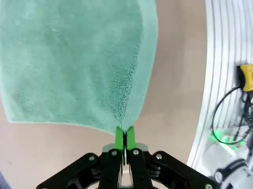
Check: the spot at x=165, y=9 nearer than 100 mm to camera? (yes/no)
no
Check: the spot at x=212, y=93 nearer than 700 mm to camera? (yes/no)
yes
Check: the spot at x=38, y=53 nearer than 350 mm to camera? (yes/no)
yes
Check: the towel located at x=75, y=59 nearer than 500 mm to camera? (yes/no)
yes
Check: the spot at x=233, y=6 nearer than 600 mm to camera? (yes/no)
yes
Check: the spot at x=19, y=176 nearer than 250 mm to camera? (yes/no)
no
